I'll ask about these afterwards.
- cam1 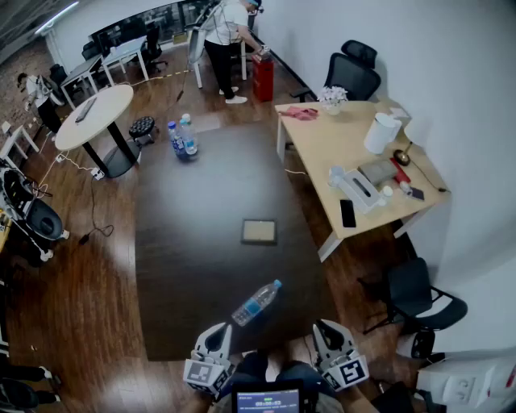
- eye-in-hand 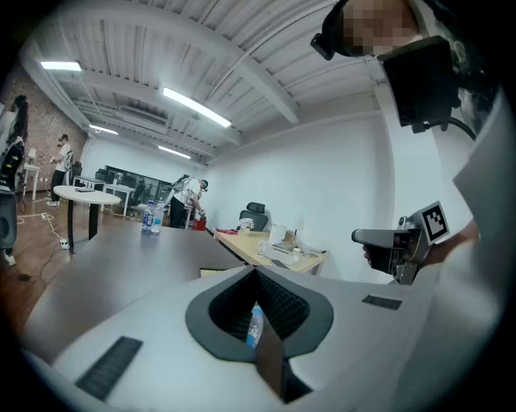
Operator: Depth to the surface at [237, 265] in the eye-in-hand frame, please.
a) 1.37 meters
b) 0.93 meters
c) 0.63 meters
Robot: c
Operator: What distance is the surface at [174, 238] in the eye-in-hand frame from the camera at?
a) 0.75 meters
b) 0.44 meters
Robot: a
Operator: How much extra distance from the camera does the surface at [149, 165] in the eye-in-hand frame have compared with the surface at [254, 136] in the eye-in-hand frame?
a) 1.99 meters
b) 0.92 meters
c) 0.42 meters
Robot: b
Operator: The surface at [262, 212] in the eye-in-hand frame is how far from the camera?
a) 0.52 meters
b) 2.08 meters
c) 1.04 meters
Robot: b
